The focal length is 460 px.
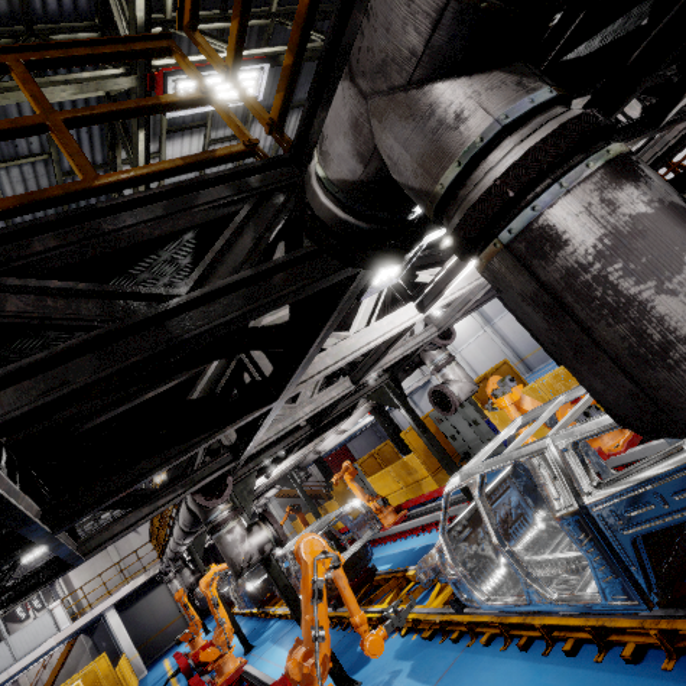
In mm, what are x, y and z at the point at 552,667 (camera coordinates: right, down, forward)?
(1947, 3064, 4580)

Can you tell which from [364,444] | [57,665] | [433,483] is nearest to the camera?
[433,483]

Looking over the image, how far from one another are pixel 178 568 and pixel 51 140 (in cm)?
1208

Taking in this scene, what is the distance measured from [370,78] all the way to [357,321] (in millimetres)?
3519

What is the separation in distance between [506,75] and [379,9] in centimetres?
39

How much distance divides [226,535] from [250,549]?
40 centimetres

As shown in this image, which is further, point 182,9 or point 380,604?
point 380,604

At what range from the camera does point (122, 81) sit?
5.60 metres

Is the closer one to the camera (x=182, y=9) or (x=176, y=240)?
(x=176, y=240)

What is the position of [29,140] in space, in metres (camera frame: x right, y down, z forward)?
(-4.78, -3.07, 6.60)

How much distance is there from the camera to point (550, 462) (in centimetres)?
382

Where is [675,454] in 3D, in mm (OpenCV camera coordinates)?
(1990, 672, 2989)

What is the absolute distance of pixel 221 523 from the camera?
6363mm

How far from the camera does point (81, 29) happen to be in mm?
5737

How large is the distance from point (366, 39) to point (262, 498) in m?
20.0

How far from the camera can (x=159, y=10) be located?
6.37 m

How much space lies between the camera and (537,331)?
140 centimetres

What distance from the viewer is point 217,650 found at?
33.3 ft

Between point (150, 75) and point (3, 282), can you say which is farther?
point (150, 75)

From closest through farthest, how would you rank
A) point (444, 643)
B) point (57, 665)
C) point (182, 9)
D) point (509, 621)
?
point (182, 9) → point (509, 621) → point (444, 643) → point (57, 665)

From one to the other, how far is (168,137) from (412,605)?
28.0 ft

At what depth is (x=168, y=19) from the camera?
6.39 metres

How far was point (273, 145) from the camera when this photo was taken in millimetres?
10420
